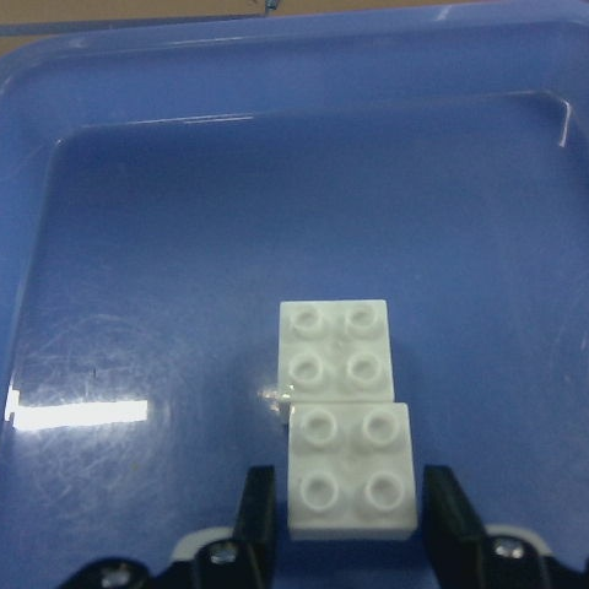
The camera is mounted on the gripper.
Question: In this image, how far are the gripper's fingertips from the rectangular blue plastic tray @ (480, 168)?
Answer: 5.4 inches

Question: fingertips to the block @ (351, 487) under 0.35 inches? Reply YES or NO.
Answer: NO

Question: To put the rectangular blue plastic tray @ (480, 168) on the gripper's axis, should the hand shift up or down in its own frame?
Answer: up

